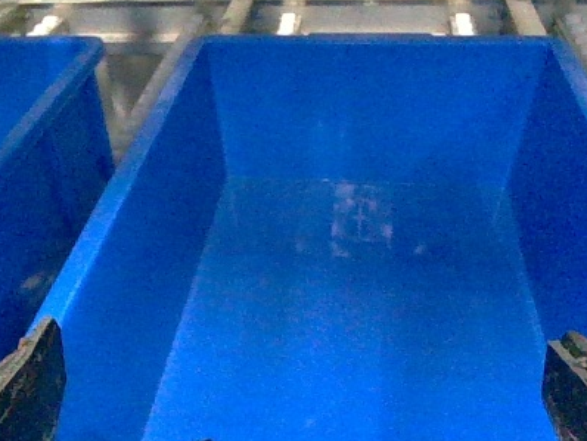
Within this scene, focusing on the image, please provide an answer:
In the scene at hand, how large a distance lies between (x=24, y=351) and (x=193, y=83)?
53.8 centimetres

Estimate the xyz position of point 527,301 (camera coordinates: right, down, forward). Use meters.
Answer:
(0.217, 0.076, 0.561)

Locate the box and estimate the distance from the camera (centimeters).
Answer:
(370, 303), 56.3 centimeters

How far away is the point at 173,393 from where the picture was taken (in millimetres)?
486

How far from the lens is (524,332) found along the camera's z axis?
533mm

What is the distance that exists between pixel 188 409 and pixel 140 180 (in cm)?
18.9

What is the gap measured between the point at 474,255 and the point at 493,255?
19mm

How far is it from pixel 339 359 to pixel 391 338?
0.173ft

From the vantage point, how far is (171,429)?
1.504 feet

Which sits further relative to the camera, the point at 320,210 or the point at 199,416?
the point at 320,210

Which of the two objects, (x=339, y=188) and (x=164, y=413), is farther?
(x=339, y=188)

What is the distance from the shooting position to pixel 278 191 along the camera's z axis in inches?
27.46

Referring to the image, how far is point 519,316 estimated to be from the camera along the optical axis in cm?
54.7

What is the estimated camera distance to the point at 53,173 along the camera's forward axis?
0.532 meters

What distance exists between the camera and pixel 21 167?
1.576 feet

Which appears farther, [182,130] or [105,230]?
[182,130]

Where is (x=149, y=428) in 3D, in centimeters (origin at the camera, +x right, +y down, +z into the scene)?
(-11.4, 16.5, 45.9)

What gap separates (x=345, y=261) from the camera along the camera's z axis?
23.90 inches
